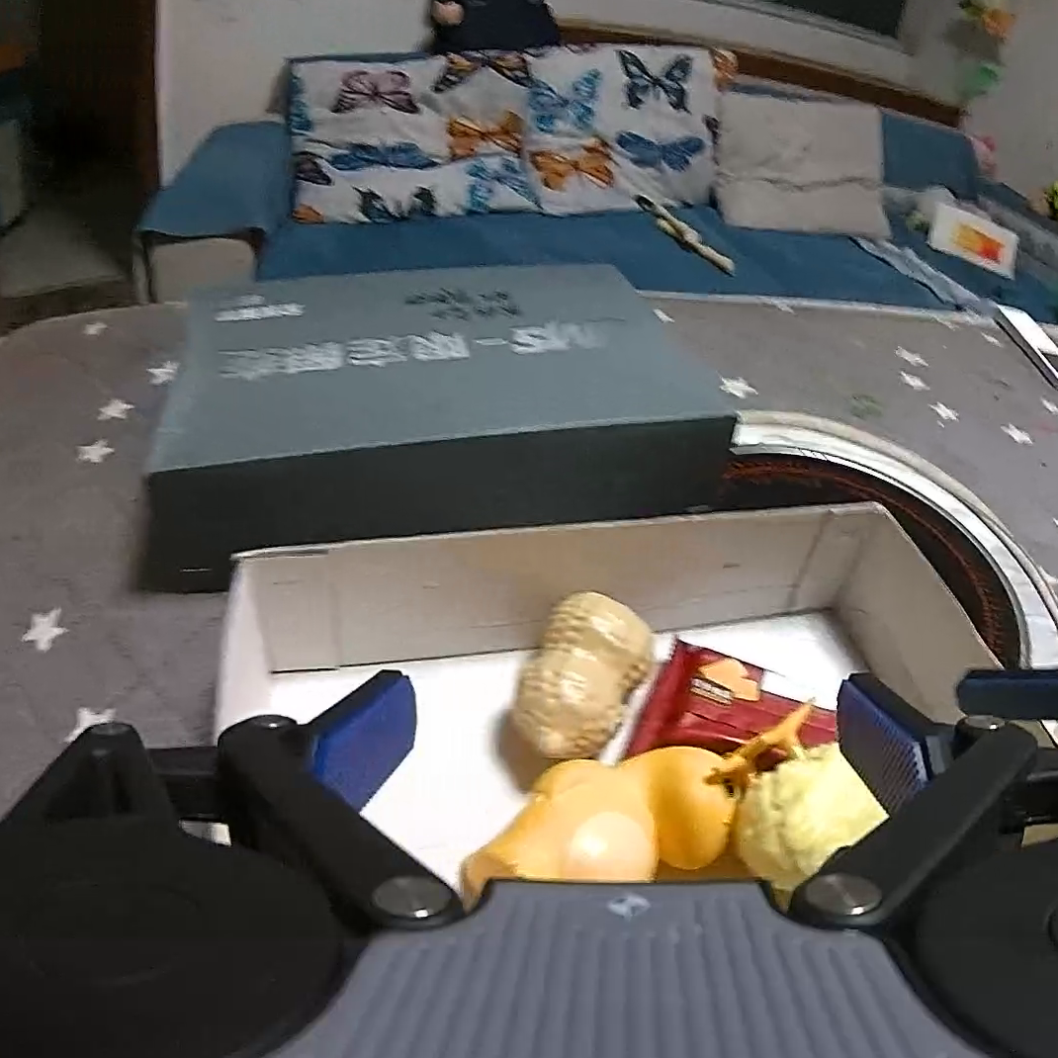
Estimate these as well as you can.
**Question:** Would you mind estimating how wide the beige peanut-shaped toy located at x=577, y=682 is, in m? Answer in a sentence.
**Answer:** The span of the beige peanut-shaped toy located at x=577, y=682 from edge to edge is 0.040 m.

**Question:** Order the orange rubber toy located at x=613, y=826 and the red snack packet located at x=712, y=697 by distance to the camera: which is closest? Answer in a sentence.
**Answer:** In the depth comparison of the orange rubber toy located at x=613, y=826 and the red snack packet located at x=712, y=697, the closer one is the orange rubber toy.

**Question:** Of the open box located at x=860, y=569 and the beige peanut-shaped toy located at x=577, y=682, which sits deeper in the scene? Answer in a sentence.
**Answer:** Of the open box located at x=860, y=569 and the beige peanut-shaped toy located at x=577, y=682, the one farther from the camera is the open box.

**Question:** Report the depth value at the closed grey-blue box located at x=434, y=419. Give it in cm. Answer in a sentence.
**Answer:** Relative to the camera, the closed grey-blue box located at x=434, y=419 sits at a depth of 30.9 cm.

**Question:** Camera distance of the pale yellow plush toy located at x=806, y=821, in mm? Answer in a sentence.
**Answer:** The pale yellow plush toy located at x=806, y=821 lies at roughly 194 mm from the camera.

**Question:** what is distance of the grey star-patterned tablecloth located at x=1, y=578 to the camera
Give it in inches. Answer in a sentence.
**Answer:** The depth of the grey star-patterned tablecloth located at x=1, y=578 is 10.7 in.

